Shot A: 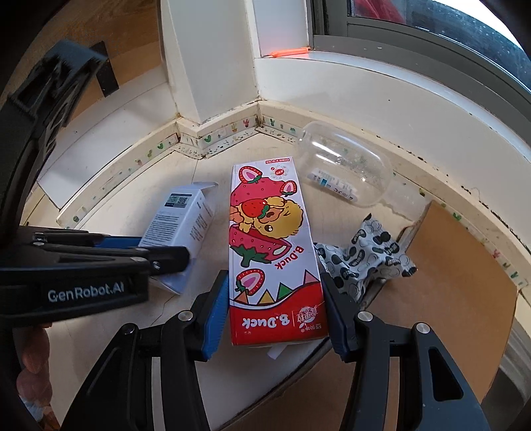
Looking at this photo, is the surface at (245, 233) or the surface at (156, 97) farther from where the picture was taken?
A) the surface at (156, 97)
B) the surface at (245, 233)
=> A
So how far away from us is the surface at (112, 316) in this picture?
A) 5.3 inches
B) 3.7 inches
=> A
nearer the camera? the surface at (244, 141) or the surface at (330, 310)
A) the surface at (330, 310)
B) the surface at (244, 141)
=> A
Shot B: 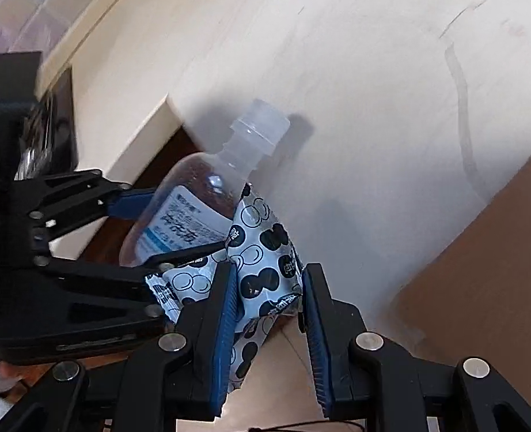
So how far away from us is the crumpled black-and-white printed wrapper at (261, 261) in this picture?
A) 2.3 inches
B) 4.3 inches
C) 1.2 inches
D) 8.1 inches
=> B
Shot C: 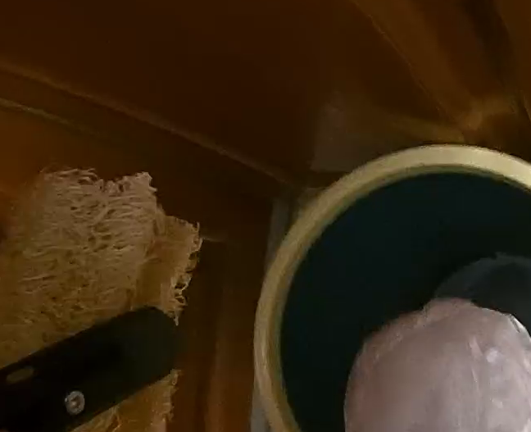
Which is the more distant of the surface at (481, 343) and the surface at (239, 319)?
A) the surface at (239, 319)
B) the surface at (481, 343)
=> A
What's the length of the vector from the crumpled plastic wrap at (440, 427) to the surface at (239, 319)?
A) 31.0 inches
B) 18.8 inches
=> B
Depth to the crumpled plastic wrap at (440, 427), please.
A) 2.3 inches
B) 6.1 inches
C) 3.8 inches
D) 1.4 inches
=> C
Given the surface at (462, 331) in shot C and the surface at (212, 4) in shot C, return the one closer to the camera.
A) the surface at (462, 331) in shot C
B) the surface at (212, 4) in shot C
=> A
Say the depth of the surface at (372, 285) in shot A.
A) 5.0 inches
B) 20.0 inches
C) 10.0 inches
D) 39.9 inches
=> A
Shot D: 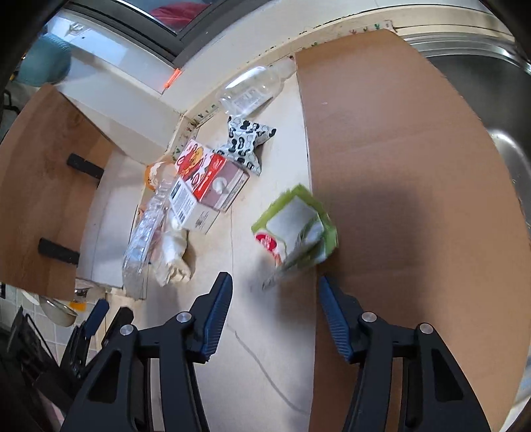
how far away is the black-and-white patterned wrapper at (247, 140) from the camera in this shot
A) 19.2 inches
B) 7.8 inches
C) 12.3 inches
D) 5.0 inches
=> B
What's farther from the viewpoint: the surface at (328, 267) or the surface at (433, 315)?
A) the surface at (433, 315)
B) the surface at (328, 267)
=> B
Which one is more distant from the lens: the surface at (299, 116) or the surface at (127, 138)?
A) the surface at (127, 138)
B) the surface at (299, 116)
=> A
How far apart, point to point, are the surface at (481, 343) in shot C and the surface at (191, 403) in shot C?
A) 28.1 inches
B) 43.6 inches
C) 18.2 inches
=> C
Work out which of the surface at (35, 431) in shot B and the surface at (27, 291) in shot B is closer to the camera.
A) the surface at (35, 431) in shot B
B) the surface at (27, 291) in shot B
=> A
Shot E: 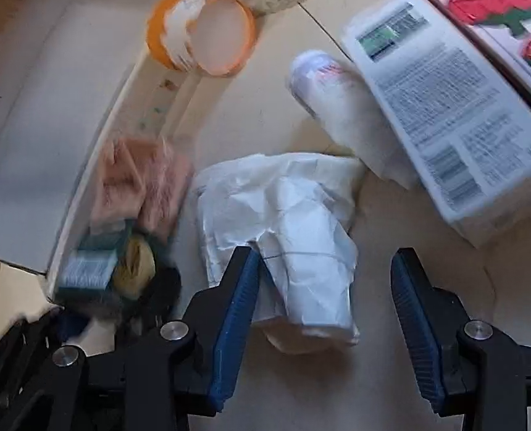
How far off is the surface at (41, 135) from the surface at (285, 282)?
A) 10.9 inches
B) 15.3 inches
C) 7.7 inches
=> C
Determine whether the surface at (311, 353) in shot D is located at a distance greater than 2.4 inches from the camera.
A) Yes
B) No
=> A
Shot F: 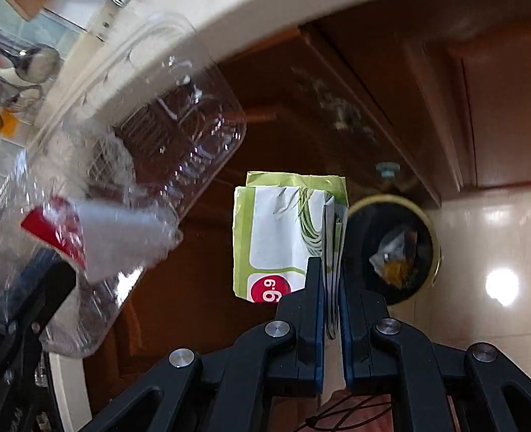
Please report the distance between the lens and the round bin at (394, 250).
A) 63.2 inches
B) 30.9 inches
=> B
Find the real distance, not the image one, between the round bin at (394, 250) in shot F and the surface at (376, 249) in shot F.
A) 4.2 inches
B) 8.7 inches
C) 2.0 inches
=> C
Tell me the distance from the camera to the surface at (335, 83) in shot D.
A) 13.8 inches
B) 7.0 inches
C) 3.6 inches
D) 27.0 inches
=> B
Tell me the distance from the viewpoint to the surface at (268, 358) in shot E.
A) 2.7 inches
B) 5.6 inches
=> B
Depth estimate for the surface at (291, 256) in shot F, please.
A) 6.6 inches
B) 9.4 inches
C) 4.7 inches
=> C
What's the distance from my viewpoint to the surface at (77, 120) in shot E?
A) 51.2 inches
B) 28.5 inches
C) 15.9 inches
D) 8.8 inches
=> D
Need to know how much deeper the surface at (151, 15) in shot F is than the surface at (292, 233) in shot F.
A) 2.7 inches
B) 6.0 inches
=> B
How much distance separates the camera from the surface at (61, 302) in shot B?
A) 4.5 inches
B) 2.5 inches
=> A
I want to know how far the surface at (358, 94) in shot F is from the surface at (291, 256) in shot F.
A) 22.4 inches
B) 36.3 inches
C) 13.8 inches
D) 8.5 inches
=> D
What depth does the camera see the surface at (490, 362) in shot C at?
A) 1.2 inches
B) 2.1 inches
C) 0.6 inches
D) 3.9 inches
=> D
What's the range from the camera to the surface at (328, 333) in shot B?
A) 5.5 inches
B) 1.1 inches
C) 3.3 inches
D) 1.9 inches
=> C
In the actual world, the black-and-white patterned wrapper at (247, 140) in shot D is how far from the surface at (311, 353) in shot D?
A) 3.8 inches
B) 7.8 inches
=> B
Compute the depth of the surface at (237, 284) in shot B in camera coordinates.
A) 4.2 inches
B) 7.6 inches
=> A
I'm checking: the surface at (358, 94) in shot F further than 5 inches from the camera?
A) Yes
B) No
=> A
